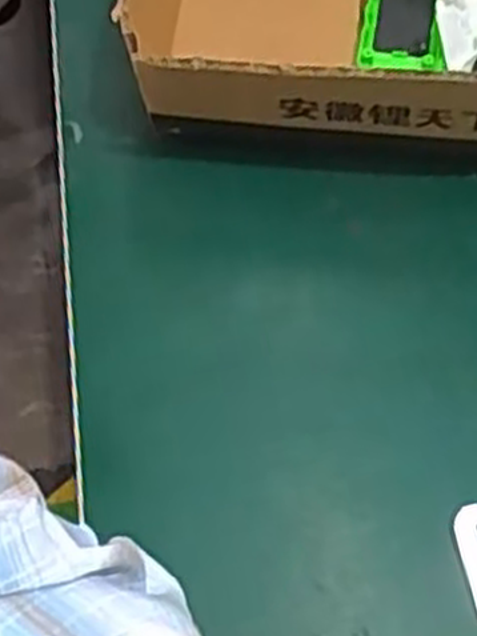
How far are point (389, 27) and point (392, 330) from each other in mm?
187

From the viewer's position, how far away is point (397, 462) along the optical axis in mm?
417

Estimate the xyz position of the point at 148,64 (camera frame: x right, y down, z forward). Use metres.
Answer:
(-0.039, -0.112, 0.450)

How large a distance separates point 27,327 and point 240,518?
3.123ft

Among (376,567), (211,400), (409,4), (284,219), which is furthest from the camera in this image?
(409,4)

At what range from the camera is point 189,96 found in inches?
18.27

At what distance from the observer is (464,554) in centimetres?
39.3

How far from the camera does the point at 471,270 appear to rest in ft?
1.52

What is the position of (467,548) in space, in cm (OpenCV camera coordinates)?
(9.0, 9.1, 39.4)

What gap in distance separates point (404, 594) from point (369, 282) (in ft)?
0.48

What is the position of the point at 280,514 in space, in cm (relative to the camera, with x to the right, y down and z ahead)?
(1.7, 7.9, 41.0)

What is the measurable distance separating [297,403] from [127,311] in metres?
0.09

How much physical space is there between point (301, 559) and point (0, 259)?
101.7 centimetres

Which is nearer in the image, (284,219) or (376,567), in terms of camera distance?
(376,567)

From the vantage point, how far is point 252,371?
0.45m

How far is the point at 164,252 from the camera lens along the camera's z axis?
48.5 centimetres

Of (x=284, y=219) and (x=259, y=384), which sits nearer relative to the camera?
(x=259, y=384)

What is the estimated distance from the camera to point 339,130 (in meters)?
0.48

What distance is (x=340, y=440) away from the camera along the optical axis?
425mm

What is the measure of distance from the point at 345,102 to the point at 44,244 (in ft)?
3.12

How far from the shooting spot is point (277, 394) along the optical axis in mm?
439

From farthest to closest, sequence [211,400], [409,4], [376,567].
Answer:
[409,4]
[211,400]
[376,567]
